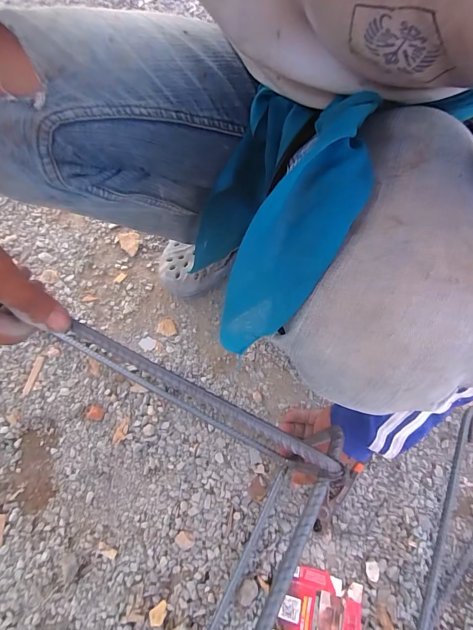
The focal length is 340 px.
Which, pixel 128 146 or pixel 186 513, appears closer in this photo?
pixel 128 146

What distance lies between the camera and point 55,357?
53.9 cm

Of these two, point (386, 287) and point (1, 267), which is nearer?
point (386, 287)

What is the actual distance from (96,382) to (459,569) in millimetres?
560

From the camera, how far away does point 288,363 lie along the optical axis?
55.0 centimetres

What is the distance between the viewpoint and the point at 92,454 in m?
0.494

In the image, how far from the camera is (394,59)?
201mm

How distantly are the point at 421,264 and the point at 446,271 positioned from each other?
0.039 ft

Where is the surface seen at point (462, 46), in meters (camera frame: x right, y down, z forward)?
(0.110, -0.131, 0.168)

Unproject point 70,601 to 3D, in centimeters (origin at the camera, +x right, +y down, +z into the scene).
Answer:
(-20.8, 35.9, 43.1)

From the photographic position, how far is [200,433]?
0.510m

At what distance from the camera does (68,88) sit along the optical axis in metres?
0.264

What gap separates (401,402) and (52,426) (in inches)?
19.60

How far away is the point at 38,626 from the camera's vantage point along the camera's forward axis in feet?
1.376

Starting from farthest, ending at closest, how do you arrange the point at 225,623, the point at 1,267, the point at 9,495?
the point at 9,495, the point at 225,623, the point at 1,267

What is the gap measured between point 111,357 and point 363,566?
1.502 feet

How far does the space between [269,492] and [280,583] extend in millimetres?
270

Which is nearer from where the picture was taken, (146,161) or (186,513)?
(146,161)

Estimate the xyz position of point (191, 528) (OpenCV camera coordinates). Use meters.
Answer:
(-0.060, 0.287, 0.462)

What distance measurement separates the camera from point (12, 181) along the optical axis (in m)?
0.291

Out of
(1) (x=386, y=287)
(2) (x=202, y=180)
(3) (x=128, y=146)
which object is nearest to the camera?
(1) (x=386, y=287)

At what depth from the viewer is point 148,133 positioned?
0.302m

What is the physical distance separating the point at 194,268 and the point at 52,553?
0.424m
